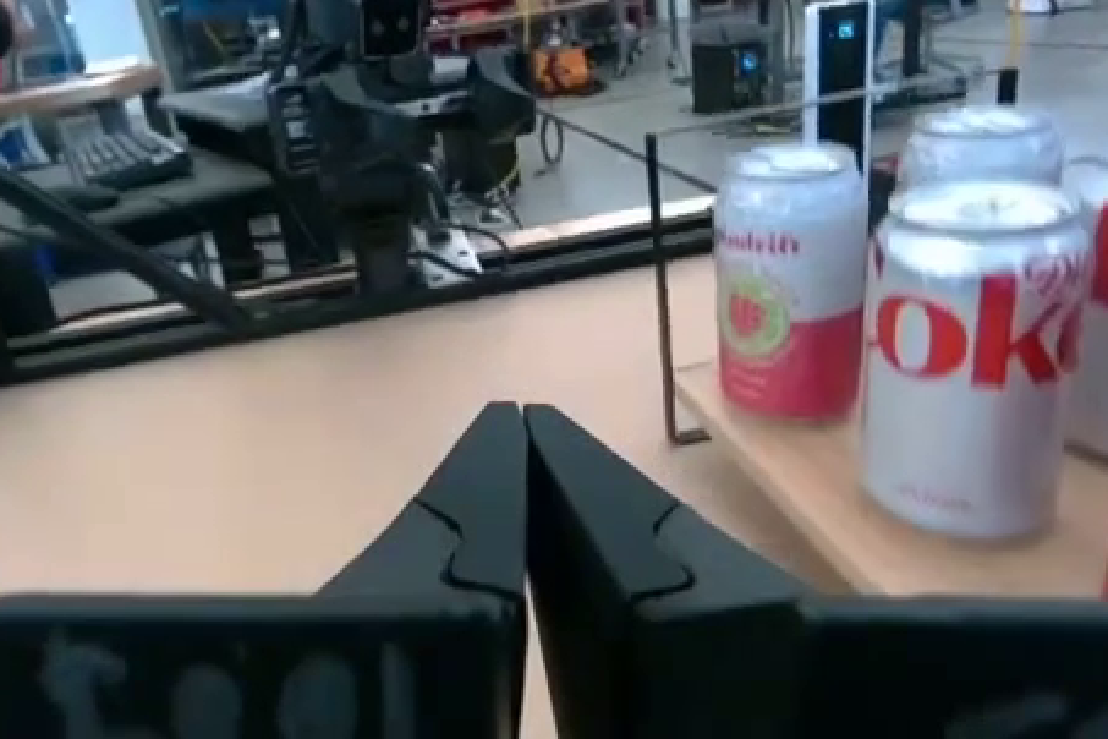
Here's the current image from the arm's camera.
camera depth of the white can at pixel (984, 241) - 25.4 centimeters.
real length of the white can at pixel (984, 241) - 12.8 centimeters.
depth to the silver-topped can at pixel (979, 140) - 36.3 centimeters.
